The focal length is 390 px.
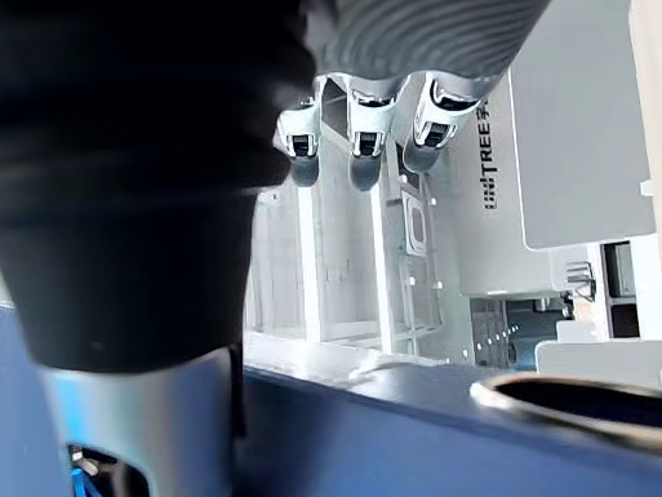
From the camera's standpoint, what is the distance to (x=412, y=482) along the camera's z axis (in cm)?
7.5

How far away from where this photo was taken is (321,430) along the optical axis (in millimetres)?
89

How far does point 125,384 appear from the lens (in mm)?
62

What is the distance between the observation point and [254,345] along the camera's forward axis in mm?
121

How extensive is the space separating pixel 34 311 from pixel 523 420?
87 millimetres

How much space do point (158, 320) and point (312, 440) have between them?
5.1cm

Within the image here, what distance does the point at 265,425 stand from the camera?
0.314 feet

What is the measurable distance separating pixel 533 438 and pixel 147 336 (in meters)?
0.069

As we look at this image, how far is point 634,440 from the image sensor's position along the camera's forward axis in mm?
63

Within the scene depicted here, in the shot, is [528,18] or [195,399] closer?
[195,399]

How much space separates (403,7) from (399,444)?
0.293ft

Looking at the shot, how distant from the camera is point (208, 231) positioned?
6.1 centimetres

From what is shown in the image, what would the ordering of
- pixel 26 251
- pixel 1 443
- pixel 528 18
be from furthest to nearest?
pixel 1 443
pixel 528 18
pixel 26 251

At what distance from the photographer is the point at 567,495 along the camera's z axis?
64 millimetres

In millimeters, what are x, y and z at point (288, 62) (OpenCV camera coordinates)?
(-7, -29, 64)

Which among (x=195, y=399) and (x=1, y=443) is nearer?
(x=195, y=399)

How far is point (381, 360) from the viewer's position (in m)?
0.117

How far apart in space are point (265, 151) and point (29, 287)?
0.043 metres

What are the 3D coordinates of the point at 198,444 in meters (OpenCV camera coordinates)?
(-0.024, 0.035, 0.067)

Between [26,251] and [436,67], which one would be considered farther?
[436,67]

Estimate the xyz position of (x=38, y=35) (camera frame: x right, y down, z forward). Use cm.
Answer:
(-3.6, -2.6, 4.7)

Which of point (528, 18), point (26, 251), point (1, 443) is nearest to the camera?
point (26, 251)

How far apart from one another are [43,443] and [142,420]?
0.440ft
